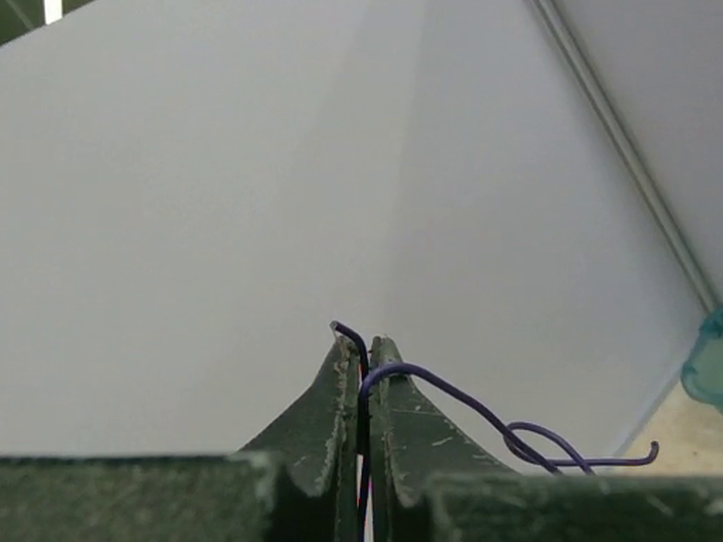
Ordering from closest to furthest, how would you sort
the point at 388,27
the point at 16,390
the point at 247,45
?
1. the point at 16,390
2. the point at 247,45
3. the point at 388,27

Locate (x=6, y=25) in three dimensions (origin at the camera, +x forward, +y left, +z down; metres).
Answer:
(1.569, 0.924, -0.638)

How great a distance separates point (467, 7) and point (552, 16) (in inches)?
6.01

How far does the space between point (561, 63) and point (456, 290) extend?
42.8 cm

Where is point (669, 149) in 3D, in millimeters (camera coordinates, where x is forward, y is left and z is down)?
(966, -495, -196)

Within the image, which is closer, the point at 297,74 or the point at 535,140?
the point at 297,74

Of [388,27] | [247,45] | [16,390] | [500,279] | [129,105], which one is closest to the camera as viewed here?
[16,390]

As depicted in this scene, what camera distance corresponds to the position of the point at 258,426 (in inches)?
3.57

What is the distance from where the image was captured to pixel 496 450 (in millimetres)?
80

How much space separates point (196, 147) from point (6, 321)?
0.282 meters

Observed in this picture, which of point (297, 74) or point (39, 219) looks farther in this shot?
point (297, 74)

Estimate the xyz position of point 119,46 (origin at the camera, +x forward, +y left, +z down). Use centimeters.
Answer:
(69.3, 27.7, -25.7)

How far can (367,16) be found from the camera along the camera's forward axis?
2.743 ft

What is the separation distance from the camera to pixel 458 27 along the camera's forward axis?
2.955 feet

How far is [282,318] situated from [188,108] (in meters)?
0.278

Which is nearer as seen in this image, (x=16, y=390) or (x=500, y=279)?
(x=16, y=390)

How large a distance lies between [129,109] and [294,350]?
1.132 feet

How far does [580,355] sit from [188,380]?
1.997ft

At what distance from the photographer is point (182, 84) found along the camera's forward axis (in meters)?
0.722

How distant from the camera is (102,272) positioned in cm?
67.2

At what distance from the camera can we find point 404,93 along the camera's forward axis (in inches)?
33.63

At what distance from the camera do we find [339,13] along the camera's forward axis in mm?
819

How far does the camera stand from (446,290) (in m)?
0.863
